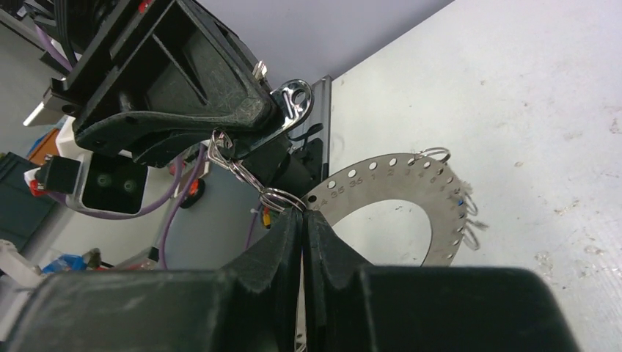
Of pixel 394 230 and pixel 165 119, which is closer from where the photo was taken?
pixel 165 119

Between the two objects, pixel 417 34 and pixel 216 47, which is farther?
pixel 417 34

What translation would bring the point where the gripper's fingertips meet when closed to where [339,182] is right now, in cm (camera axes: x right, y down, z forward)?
(2.0, -1.4, 2.8)

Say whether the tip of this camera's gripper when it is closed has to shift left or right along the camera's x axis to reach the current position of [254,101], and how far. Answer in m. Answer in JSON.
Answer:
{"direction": "left", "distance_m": 0.020}

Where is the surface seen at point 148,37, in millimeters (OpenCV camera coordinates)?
(-79, -68, 156)

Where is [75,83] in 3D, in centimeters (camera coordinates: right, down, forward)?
(-12.7, -5.0, 17.2)

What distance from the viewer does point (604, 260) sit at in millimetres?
230

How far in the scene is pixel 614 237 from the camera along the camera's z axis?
23.3 centimetres

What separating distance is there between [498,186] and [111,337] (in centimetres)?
35.1

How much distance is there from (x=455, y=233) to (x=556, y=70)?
26.9cm

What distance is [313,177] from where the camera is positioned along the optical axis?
511 millimetres

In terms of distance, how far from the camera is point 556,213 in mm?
267

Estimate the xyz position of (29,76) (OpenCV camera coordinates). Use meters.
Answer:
(-1.902, -0.674, 2.144)

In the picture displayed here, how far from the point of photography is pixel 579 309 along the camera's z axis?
8.84 inches

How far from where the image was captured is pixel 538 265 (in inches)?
10.04

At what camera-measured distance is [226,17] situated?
1.983ft

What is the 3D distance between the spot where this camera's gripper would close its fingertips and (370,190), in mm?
49

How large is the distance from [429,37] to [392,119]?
0.17 meters

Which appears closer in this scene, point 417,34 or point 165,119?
point 165,119

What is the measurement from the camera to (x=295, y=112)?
128 mm

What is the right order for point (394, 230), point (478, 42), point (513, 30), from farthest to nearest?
point (478, 42) > point (513, 30) > point (394, 230)

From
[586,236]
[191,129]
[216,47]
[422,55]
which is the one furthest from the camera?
[422,55]

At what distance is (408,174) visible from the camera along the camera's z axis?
0.574ft

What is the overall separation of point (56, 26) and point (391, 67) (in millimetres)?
464

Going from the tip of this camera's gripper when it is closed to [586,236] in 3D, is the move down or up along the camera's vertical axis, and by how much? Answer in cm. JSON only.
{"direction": "down", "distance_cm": 2.9}

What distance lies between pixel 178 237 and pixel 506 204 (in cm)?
68.6

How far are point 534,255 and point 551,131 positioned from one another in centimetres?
12.9
